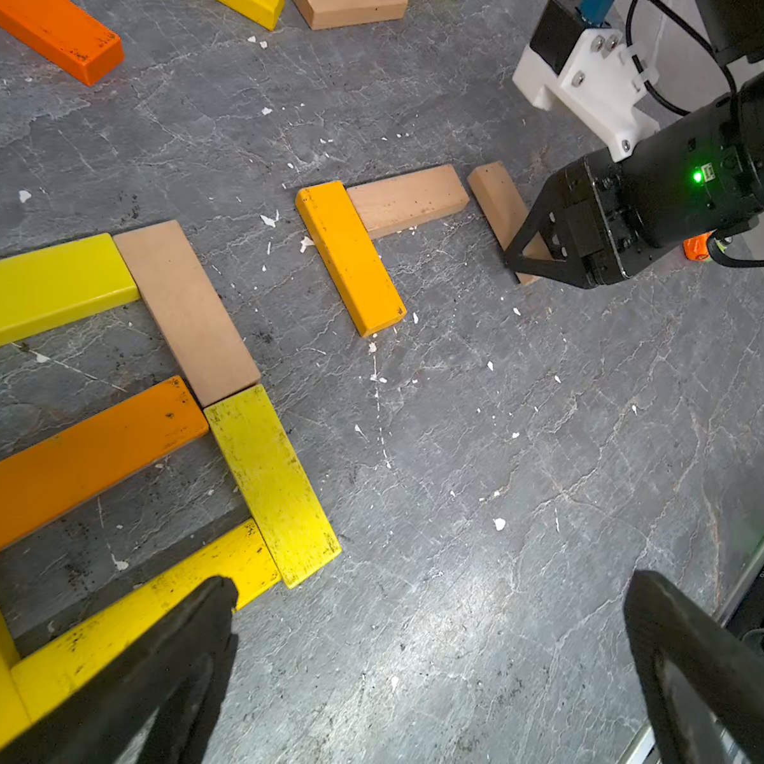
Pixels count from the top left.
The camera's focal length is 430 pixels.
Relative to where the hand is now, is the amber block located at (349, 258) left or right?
Aligning the TCP with the amber block located at (349, 258) requires a shift to the left.
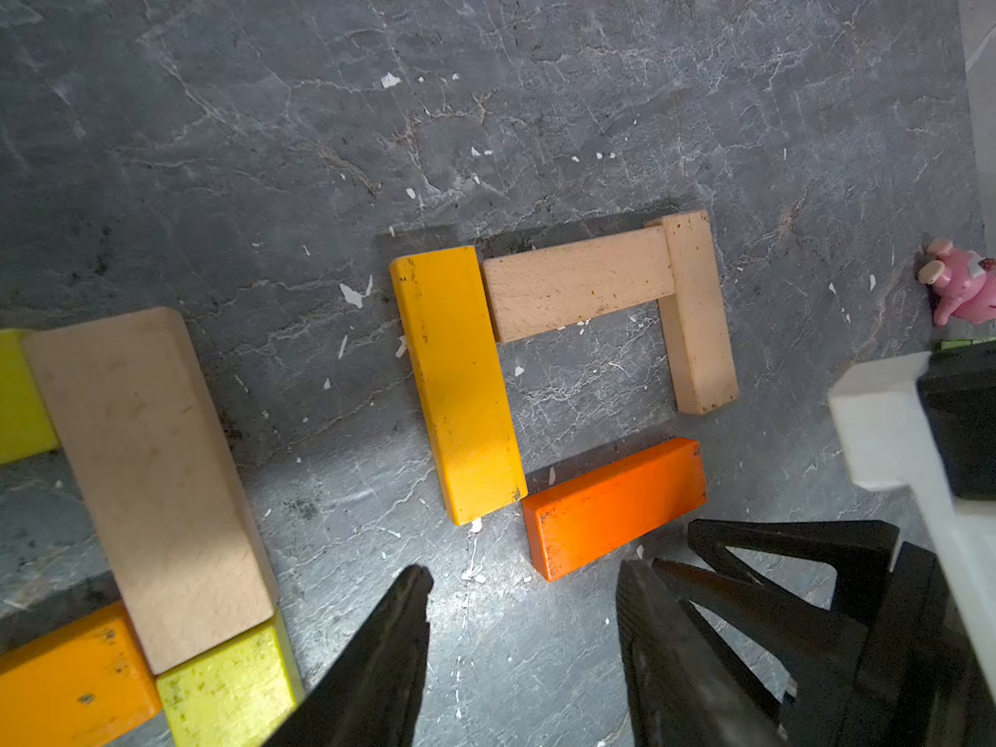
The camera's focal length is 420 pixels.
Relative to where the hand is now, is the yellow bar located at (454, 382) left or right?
Aligning the TCP with the yellow bar located at (454, 382) requires a shift to the left.
